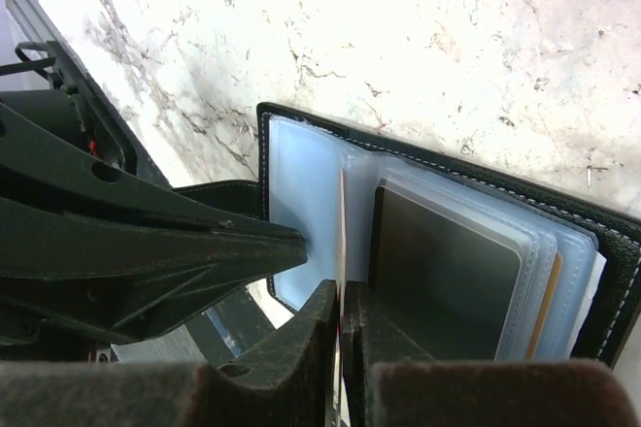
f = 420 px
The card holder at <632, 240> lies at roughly 9.3cm from the camera.
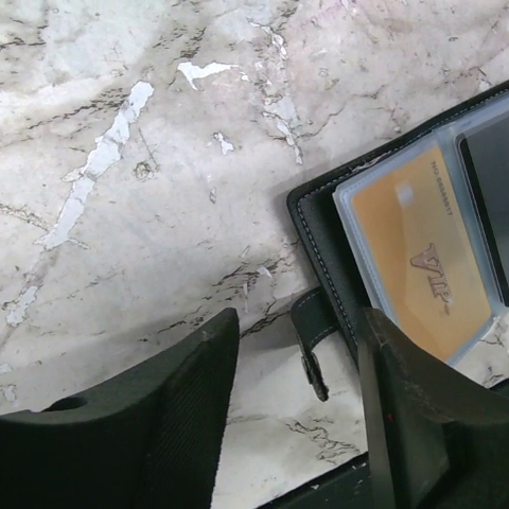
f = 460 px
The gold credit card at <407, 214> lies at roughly 18.5cm from the camera.
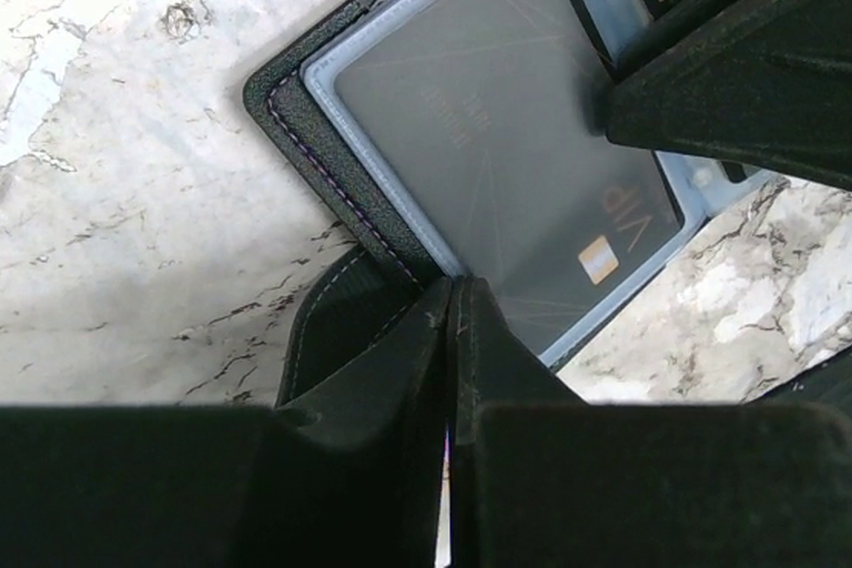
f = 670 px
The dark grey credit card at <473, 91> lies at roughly 14.0cm from the camera.
